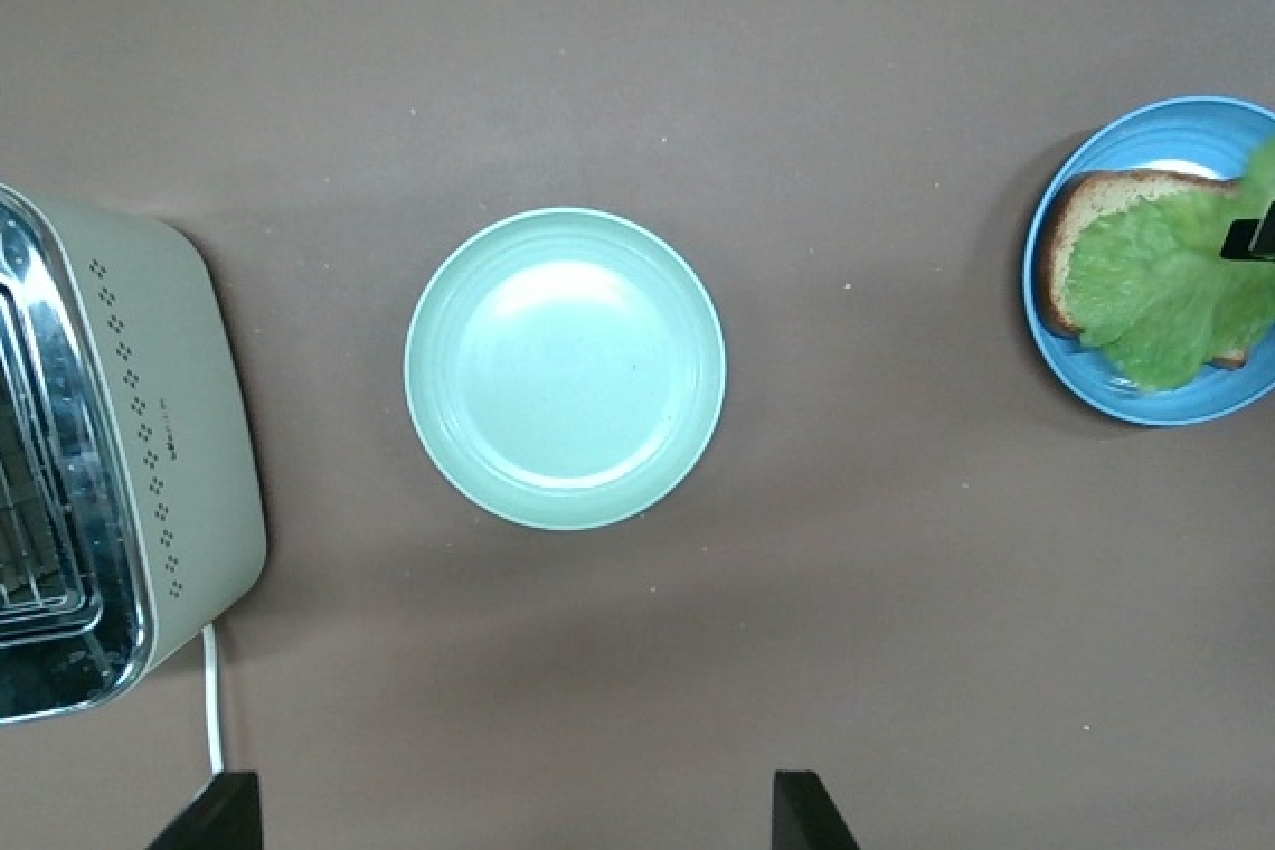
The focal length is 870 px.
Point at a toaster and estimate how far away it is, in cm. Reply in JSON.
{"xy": [48, 341], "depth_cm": 37.7}
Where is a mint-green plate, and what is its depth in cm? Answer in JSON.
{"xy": [564, 361], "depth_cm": 55.5}
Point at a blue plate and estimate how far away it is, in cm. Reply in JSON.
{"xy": [1206, 137], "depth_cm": 53.7}
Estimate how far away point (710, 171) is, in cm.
54.3
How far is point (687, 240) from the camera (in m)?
0.550
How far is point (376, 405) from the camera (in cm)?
56.5
